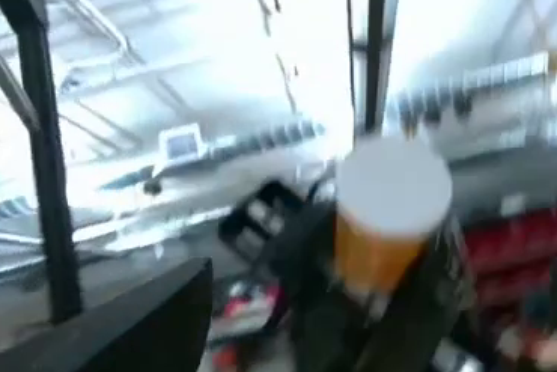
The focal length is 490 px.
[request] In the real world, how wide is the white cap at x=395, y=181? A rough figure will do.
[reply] 4 cm
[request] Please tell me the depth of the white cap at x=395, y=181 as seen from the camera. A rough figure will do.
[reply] 19 cm
